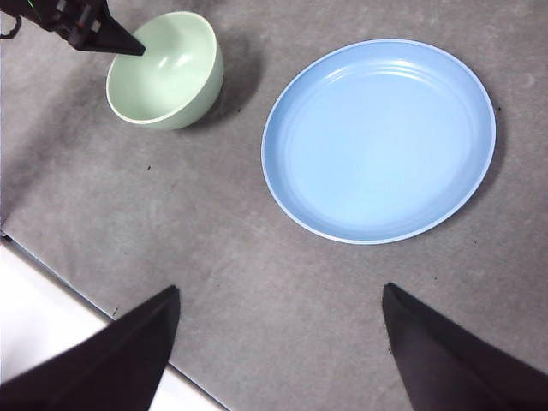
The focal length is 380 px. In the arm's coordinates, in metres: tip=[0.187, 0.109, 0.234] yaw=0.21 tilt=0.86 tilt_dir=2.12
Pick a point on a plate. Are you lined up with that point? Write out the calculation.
Plate: at (378, 141)
Where the gripper would land if lowered vertically: (376, 347)
Gap right in the image ≈ 0.020 m
Gap up in the image ≈ 0.178 m
Image right, in the arm's axes = (cos(yaw), sin(yaw)) = (cos(0.21), sin(0.21)) = (0.978, 0.208)
Image up, in the arm's axes = (-sin(yaw), cos(yaw)) = (-0.208, 0.978)
Move = gap right × image right + gap up × image up = 0.020 × (0.978, 0.208) + 0.178 × (-0.208, 0.978) = (-0.017, 0.178) m
Goal = tip + move = (0.187, 0.109) + (-0.017, 0.178) = (0.170, 0.287) m
Length of the move = √((-0.017)² + 0.178²) = 0.179 m
Lined up (within 0.02 m)? 0.179 ≥ 0.02, so no
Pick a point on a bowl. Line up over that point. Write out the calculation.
Bowl: at (167, 73)
Where the gripper would land if lowered vertically: (376, 347)
Gap right in the image ≈ -0.206 m
Gap up in the image ≈ 0.303 m
Image right, in the arm's axes = (cos(yaw), sin(yaw)) = (cos(0.21), sin(0.21)) = (0.978, 0.208)
Image up, in the arm's axes = (-sin(yaw), cos(yaw)) = (-0.208, 0.978)
Move = gap right × image right + gap up × image up = -0.206 × (0.978, 0.208) + 0.303 × (-0.208, 0.978) = (-0.264, 0.253) m
Goal = tip + move = (0.187, 0.109) + (-0.264, 0.253) = (-0.077, 0.362) m
Length of the move = √((-0.264)² + 0.253²) = 0.366 m
Lined up to begin with (within 0.02 m)? 0.366 ≥ 0.02, so no
